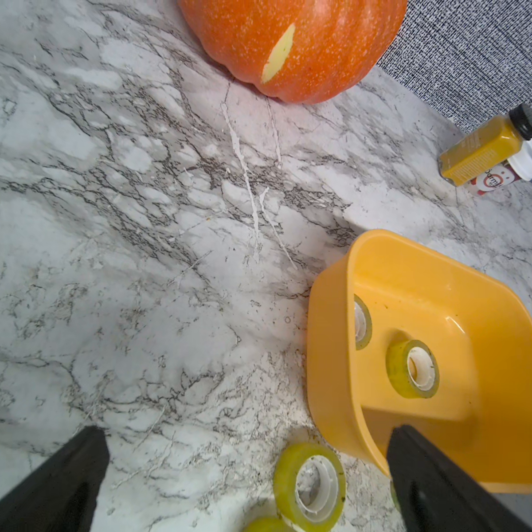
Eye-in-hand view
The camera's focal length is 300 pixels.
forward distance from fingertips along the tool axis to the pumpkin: 21.9 centimeters
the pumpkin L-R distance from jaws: right by 4.8 centimeters
